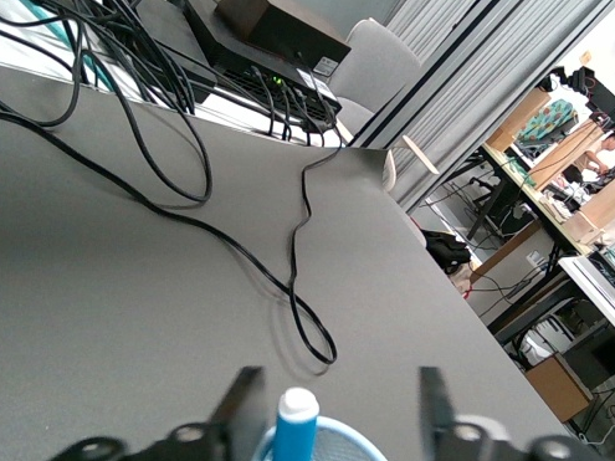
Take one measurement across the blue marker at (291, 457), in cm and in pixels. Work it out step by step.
Actual size ≈ 1.1 cm
Edges: (272, 454), (311, 460)
Size in pixels = √((311 - 272)² + (460 - 454)²) = 39 px
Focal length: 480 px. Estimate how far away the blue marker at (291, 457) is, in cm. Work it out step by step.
Depth = focal length × actual size / size in pixels = 480 × 1.1 / 39 = 13.5 cm
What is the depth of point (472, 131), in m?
2.068
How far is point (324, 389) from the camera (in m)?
0.380
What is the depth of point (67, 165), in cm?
35.6
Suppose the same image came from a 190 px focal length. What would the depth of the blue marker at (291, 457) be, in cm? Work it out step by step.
Depth = focal length × actual size / size in pixels = 190 × 1.1 / 39 = 5.4 cm
